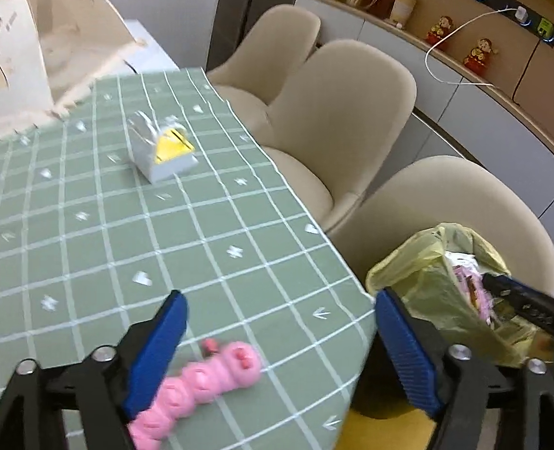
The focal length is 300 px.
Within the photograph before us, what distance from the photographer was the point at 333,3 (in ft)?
2.953

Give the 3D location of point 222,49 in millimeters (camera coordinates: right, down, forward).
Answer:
(-355, -1129, 1649)

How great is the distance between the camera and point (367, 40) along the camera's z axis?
2.771 feet

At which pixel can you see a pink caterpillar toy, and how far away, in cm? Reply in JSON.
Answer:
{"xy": [196, 389], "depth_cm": 18.4}

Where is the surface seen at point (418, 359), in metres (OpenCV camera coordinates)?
(0.043, 0.041, 0.076)

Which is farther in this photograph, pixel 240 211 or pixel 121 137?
pixel 121 137

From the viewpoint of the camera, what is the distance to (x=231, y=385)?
0.197 metres

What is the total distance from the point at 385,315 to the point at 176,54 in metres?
2.165

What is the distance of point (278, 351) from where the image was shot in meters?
0.243

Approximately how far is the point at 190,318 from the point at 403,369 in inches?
7.83

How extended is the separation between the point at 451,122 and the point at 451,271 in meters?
0.652

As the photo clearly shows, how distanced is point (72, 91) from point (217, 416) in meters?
0.552

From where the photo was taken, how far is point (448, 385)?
6.4 centimetres

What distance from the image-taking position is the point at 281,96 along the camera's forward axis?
0.930 meters

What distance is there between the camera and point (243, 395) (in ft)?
0.689

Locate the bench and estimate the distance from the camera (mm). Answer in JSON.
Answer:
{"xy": [100, 221], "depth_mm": 276}

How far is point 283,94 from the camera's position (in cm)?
92.6

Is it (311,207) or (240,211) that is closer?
(240,211)

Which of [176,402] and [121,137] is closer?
[176,402]
